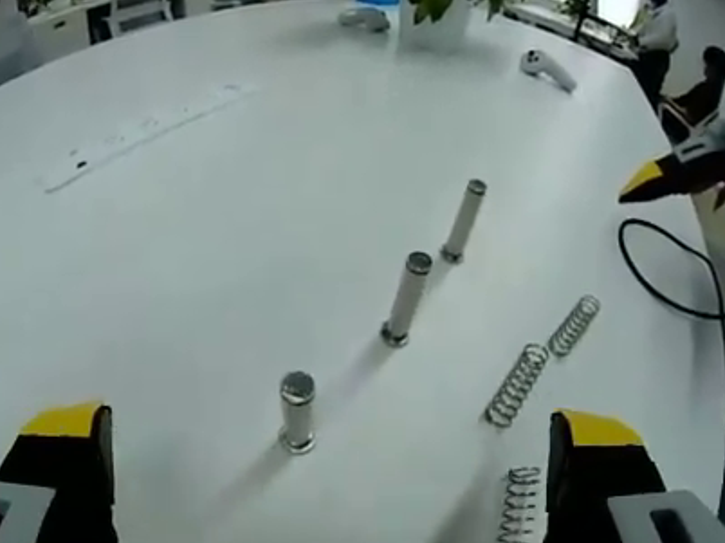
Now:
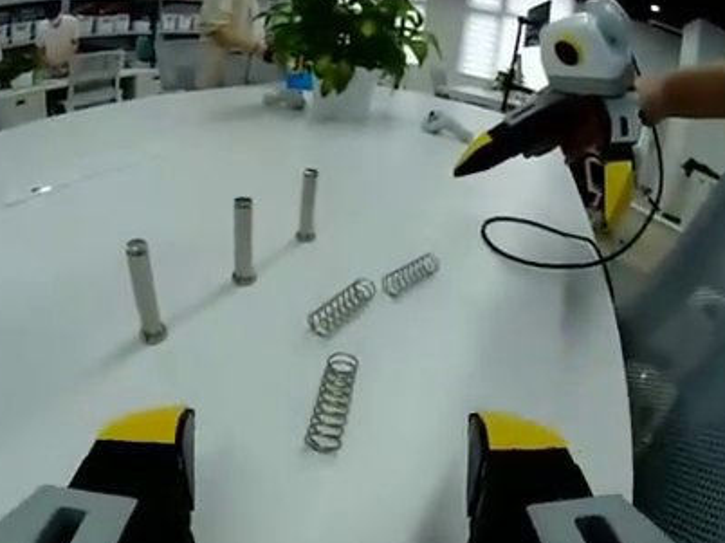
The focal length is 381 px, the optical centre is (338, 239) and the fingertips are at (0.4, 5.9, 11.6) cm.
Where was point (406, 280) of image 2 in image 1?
[571, 334]
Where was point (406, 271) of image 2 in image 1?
[570, 324]
